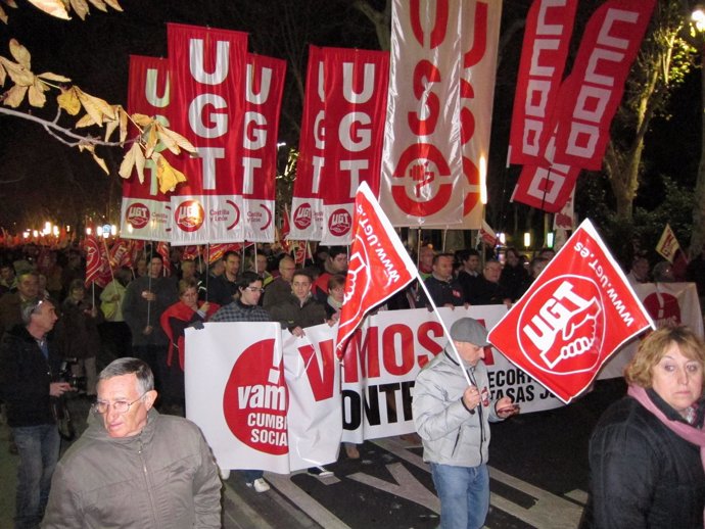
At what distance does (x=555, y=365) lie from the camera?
3664 millimetres

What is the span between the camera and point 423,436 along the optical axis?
12.0 ft

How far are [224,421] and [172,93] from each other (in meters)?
4.43

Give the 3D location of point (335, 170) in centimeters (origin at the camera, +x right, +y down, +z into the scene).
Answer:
(-26, -143, 911)

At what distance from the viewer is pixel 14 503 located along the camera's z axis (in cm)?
523

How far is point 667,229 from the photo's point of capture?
43.2ft

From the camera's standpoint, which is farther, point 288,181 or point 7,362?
point 288,181

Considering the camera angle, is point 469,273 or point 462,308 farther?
point 469,273

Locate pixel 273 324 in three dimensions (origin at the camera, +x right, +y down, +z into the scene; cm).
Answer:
(-74, 56, 560)

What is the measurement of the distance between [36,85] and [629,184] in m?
22.8

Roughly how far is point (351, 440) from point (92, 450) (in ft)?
12.9

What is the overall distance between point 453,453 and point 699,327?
7.61m

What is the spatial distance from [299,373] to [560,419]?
12.0 ft

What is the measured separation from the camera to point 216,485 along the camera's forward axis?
2.80m

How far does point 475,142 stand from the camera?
8508 millimetres

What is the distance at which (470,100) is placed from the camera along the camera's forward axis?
8.47 m

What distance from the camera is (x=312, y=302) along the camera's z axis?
6.43 metres

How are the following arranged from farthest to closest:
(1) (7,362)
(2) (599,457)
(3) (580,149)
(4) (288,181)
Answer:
1. (4) (288,181)
2. (3) (580,149)
3. (1) (7,362)
4. (2) (599,457)

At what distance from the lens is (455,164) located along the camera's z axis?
821 cm

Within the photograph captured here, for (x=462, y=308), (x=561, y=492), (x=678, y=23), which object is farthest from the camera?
(x=678, y=23)

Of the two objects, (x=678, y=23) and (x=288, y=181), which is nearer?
(x=678, y=23)

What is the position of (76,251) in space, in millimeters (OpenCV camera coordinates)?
(-7496, -346, 16281)

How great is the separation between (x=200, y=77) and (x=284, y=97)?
52.9 ft
